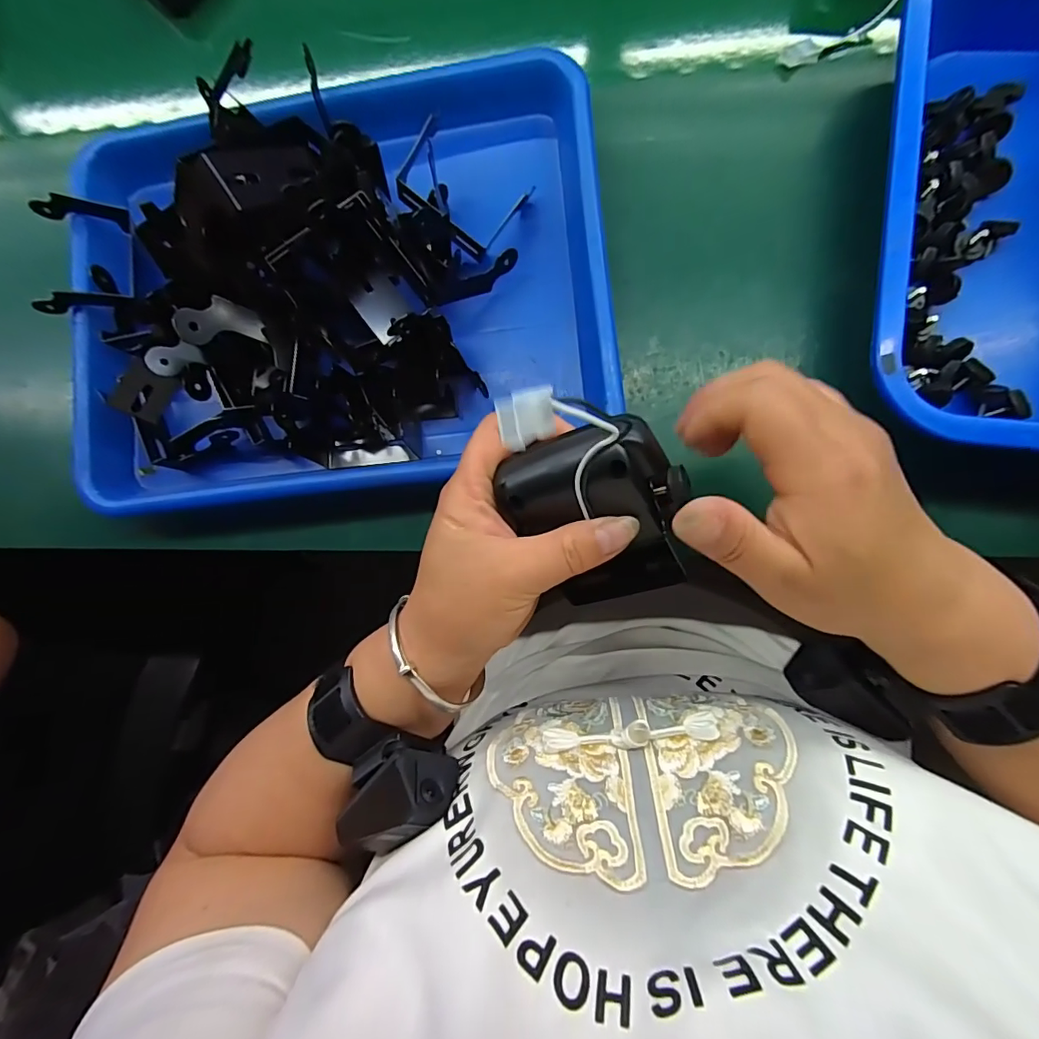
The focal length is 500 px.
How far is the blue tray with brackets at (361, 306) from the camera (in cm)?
27.4
